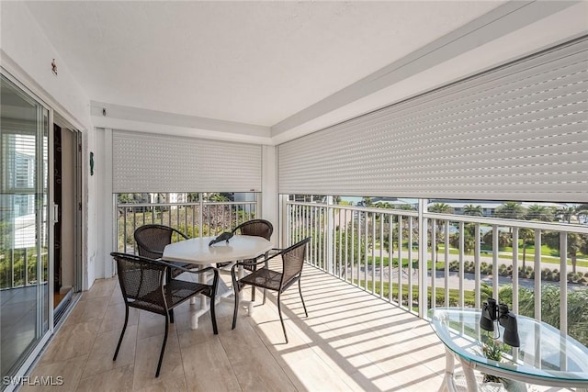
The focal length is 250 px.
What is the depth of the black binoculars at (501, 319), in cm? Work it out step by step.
Endpoints: (488, 298), (519, 347)
Actual span ≈ 33.9 cm
Span in the image = √((519 - 488)² + (347 - 298)²) = 58 px
Depth = focal length × actual span / span in the image = 250 × 33.9 / 58 = 146.1 cm
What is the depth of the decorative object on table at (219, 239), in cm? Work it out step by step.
Endpoints: (210, 241), (232, 236)
Actual span ≈ 27.5 cm
Span in the image = √((232 - 210)² + (241 - 236)²) = 23 px
Depth = focal length × actual span / span in the image = 250 × 27.5 / 23 = 298.9 cm
